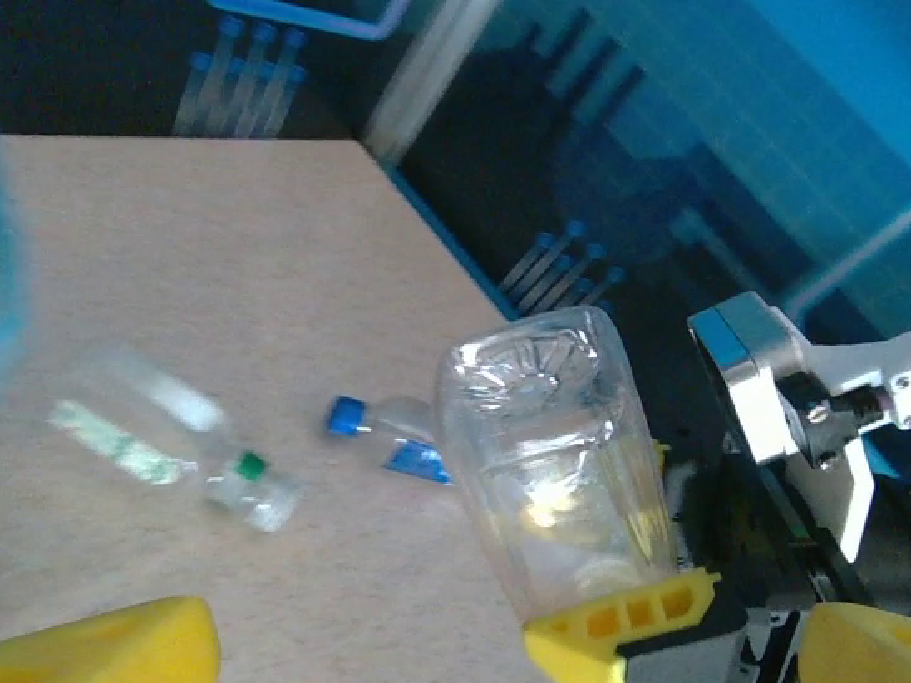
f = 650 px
Horizontally, is the gripper to the left or right of the blue cap near (x=348, y=411) in the frame?
Answer:
right
Work out the camera-relative left/right, up/down and forward/back move that takes the blue cap near (x=348, y=411) to the spot where the bottle near (x=391, y=427) is. Report lengths in metres. Positive means left and down and forward.
Answer:
(-0.033, 0.014, 0.009)
